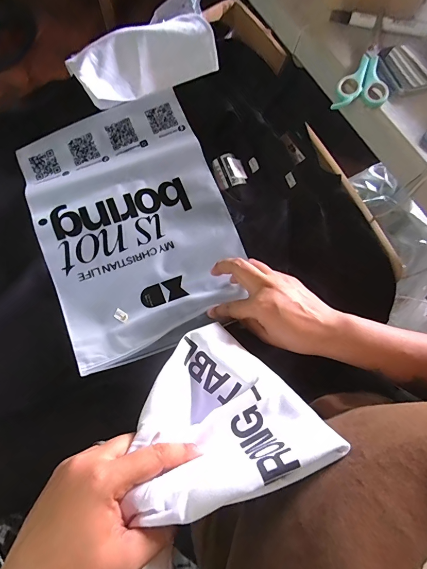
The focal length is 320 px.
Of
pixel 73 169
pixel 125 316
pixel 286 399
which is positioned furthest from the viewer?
pixel 73 169

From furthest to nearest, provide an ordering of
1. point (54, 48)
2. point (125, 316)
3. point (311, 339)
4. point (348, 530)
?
1. point (54, 48)
2. point (125, 316)
3. point (311, 339)
4. point (348, 530)

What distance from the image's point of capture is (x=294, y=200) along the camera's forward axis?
0.45 metres

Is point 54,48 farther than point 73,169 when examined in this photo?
Yes

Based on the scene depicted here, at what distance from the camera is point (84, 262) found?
0.41 m

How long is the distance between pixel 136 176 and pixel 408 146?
352 millimetres

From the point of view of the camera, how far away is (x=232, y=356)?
0.32m

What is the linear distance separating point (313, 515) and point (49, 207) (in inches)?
17.06

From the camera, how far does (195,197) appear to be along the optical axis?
444 millimetres

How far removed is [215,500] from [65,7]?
7.447 ft

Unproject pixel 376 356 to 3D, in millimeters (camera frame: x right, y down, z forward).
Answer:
(162, 72, 322)

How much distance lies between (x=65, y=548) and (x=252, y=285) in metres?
0.26

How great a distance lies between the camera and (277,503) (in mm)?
228

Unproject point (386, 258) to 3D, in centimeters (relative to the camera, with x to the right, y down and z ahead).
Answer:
(23.1, -3.4, 44.3)

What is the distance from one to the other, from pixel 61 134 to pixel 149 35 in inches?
7.07

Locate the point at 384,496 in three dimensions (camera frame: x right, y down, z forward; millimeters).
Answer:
(105, 131, 196)

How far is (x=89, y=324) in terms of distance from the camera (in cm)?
38.1

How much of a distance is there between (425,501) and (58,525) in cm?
22.6

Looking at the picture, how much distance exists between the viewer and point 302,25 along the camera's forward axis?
50.1cm

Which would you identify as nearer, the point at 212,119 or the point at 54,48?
the point at 212,119

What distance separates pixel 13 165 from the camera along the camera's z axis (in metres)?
0.46

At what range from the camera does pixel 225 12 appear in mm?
1056

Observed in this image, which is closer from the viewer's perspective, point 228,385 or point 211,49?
point 228,385
